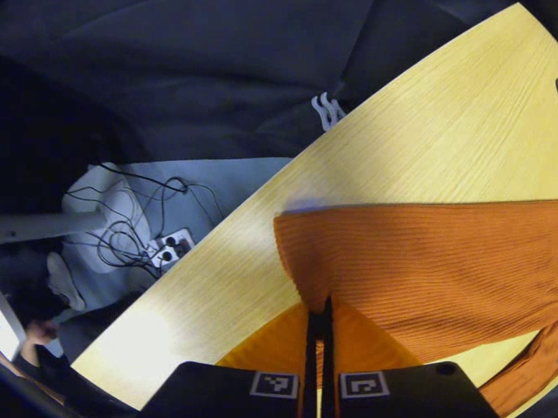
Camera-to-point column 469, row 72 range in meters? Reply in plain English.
I'd estimate 0.133m.
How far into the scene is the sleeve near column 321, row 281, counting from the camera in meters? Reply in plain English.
About 0.137m.
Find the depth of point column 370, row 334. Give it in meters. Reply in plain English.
Somewhere near 0.097m.
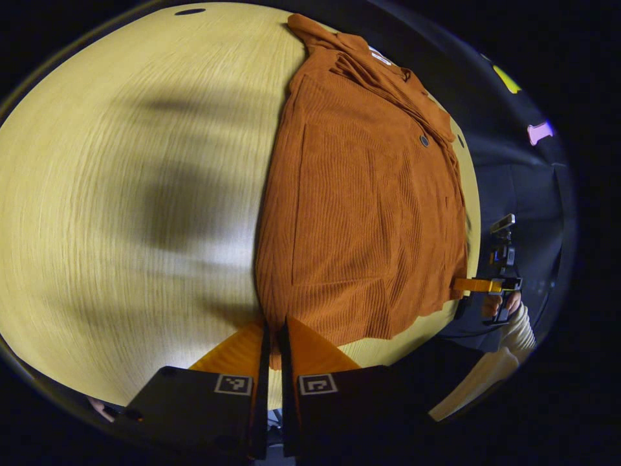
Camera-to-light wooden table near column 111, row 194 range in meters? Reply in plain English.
I'd estimate 0.081m.
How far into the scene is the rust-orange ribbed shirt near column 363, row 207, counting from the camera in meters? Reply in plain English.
About 0.184m.
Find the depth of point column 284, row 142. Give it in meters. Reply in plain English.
Somewhere near 0.140m.
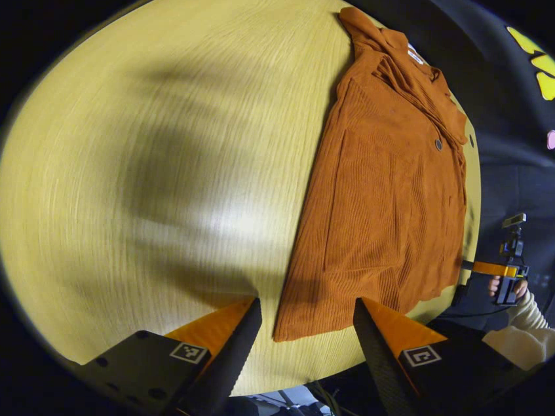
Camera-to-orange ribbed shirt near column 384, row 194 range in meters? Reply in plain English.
I'd estimate 0.197m.
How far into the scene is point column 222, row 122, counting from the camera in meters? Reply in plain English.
About 0.132m.
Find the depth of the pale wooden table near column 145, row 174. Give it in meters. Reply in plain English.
Somewhere near 0.113m.
